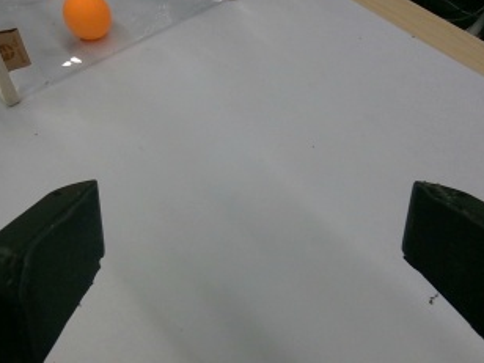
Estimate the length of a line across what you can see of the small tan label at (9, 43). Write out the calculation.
Real size ≈ 2.7 cm
Opposite edges: (4, 30), (18, 66)
Apparent size = sqrt((18 - 4)^2 + (66 - 30)^2) = 39 px
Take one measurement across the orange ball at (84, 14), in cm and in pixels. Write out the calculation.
Real size ≈ 3.8 cm
Opposite edges: (63, 14), (110, 14)
Apparent size = 110 - 63 = 47 px
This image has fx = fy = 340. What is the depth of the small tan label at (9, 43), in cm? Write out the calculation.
Distance from the camera = focal length * real size / apparent size = 340 * 2.7 / 39 = 23.5 cm
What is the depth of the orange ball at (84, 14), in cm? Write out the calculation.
Distance from the camera = focal length * real size / apparent size = 340 * 3.8 / 47 = 27.5 cm
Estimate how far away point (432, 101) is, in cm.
30.9
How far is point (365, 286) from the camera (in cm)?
21.8
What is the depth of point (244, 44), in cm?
32.8
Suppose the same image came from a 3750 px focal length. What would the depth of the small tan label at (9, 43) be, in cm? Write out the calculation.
Distance from the camera = focal length * real size / apparent size = 3750 * 2.7 / 39 = 259.6 cm
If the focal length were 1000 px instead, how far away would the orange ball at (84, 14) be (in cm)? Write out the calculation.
Distance from the camera = focal length * real size / apparent size = 1000 * 3.8 / 47 = 80.9 cm
